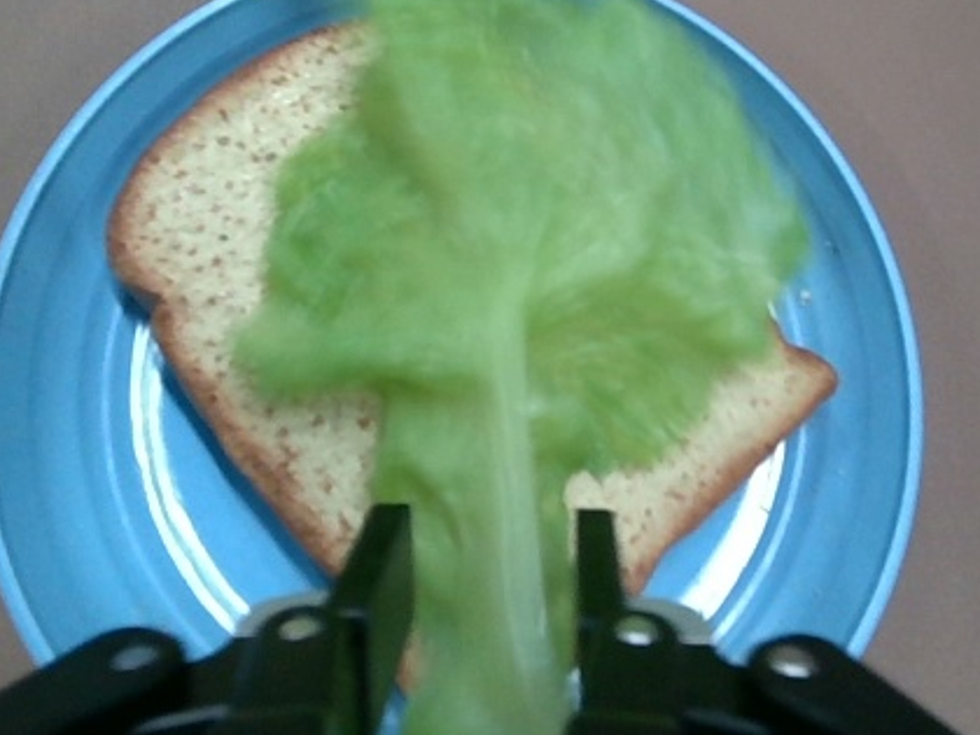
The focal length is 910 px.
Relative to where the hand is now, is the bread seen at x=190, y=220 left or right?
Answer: The answer is left.
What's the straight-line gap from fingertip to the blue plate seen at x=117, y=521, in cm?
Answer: Around 7.5 cm, I'd say.
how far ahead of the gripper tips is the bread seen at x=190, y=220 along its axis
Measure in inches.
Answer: Estimated 1.3 in.
